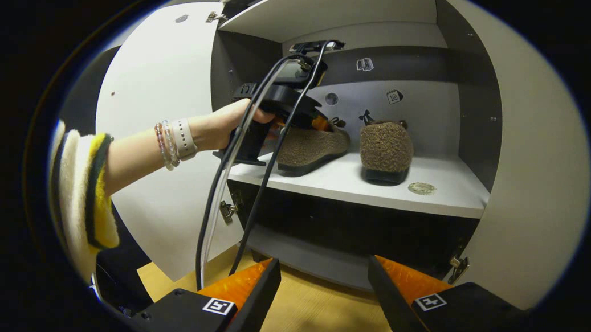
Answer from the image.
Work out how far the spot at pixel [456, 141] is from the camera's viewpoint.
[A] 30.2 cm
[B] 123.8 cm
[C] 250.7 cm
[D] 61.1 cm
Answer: A
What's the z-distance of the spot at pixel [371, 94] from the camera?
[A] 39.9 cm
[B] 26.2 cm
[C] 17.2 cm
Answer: A
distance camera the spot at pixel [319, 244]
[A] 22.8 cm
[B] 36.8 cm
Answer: B
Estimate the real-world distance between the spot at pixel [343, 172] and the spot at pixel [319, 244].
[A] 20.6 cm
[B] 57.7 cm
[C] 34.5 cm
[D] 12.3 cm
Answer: A
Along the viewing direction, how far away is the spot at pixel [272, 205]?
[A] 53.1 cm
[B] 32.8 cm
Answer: A
